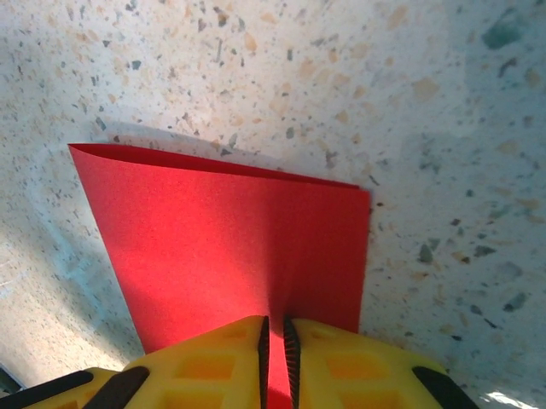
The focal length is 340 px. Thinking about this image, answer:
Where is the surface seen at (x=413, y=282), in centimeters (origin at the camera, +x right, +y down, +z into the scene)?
(2.8, 1.5, 6.6)

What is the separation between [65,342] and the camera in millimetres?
233

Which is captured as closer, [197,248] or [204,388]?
[204,388]

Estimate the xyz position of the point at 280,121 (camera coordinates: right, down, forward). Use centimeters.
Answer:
(0.1, -1.8, 6.8)

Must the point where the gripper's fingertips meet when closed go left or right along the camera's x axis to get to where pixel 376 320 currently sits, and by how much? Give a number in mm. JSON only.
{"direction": "right", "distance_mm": 22}

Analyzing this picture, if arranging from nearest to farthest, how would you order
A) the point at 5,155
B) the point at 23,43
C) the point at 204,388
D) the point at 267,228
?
the point at 204,388
the point at 267,228
the point at 23,43
the point at 5,155

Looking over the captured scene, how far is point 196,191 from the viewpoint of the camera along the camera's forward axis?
0.284ft

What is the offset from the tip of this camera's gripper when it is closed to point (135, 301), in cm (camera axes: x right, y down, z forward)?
(-5.8, 0.3, 4.1)

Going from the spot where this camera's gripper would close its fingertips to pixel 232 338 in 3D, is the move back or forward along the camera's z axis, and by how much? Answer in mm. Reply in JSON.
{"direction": "back", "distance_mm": 19}

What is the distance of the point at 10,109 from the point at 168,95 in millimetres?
96

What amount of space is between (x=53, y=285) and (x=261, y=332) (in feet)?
0.568

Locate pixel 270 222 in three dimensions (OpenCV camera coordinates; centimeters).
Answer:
(-0.1, 0.3, 7.8)

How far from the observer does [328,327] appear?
7.9 centimetres

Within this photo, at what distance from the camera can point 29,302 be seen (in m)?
0.244

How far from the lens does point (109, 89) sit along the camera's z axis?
9.4 centimetres

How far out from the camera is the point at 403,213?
0.062 meters

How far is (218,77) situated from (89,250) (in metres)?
0.112

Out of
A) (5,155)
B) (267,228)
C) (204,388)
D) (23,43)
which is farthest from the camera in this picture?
(5,155)

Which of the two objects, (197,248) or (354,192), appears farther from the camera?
(197,248)

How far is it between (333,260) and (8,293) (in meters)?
0.305

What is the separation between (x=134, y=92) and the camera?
0.089m

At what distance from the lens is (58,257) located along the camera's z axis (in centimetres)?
17.1

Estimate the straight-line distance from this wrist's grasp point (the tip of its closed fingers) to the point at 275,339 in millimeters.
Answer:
5

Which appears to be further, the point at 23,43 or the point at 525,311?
the point at 23,43

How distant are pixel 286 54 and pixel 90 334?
20.0cm

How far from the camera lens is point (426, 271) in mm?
64
